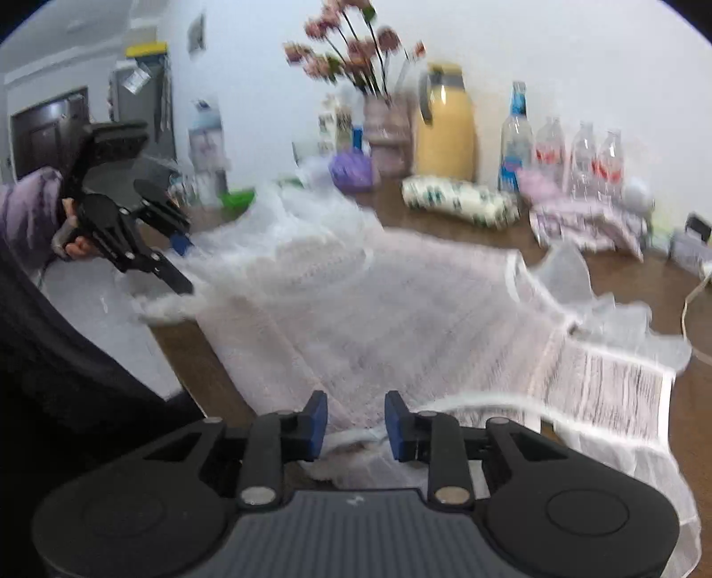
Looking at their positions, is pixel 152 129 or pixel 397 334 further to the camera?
pixel 152 129

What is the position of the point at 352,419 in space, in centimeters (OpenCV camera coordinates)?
(-0.2, 5.2, 17.3)

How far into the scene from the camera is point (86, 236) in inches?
9.01

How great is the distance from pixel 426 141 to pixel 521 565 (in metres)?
0.808

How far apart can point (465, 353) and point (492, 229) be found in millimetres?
326

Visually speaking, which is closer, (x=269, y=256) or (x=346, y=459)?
(x=346, y=459)

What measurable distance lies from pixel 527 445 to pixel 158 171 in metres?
3.005

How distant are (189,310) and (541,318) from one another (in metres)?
0.304

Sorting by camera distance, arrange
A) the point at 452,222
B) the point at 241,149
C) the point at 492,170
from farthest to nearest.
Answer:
1. the point at 241,149
2. the point at 492,170
3. the point at 452,222

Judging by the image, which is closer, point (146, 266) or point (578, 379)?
point (578, 379)

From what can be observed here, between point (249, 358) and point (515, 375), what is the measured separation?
0.584ft

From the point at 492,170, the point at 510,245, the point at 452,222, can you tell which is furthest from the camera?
the point at 492,170

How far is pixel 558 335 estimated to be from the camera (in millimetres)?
228

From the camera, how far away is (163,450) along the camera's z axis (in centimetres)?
6.7

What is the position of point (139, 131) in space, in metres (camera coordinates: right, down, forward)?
(-0.222, -0.197, 0.243)

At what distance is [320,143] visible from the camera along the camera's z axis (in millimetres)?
804

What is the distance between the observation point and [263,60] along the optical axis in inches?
45.34

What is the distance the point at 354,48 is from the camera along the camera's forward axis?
61.6 centimetres

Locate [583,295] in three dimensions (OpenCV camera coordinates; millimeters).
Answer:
(224, -28, 270)

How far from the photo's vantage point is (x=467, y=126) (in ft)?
2.103

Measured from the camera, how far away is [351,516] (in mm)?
50

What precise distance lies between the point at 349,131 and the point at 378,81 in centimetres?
17.7

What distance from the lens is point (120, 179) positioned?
25.5 centimetres
